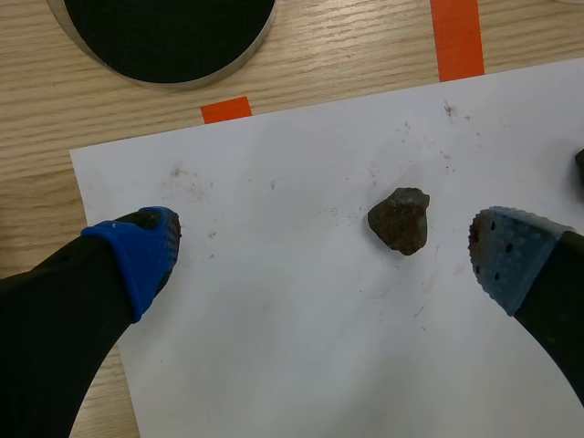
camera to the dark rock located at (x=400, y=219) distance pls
It's 14.3 centimeters away.
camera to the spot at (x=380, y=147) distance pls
It's 15.6 centimeters away.
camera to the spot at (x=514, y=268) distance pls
It's 9.0 centimeters away.
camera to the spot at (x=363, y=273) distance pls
It's 16.3 centimeters away.
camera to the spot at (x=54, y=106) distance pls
It's 14.7 centimeters away.
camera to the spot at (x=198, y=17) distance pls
It's 14.3 centimeters away.
